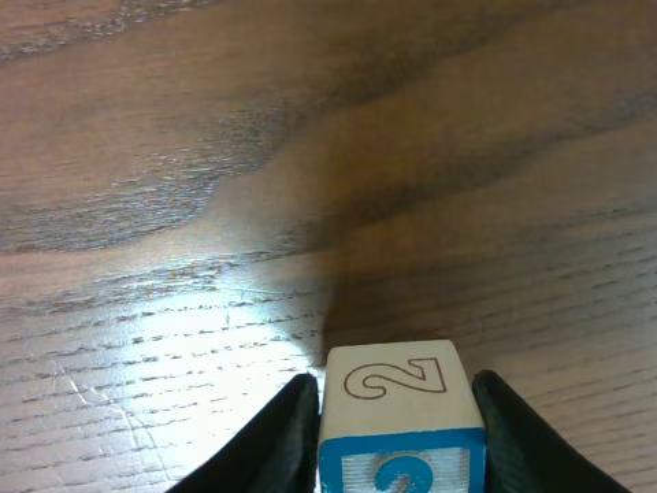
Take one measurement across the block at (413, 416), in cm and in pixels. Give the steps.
Real size ≈ 2.8 cm
Edge pixels: (322, 416), (481, 416)
Apparent size = 481 - 322 = 159 px
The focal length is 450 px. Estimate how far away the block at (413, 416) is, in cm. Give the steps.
Depth = focal length · real size / apparent size = 450 · 2.8 / 159 = 7.9 cm
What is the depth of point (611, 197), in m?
0.098
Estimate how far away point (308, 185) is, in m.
0.092
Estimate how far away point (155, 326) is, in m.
0.099
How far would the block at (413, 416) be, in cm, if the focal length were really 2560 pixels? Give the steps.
Depth = focal length · real size / apparent size = 2560 · 2.8 / 159 = 45.1 cm
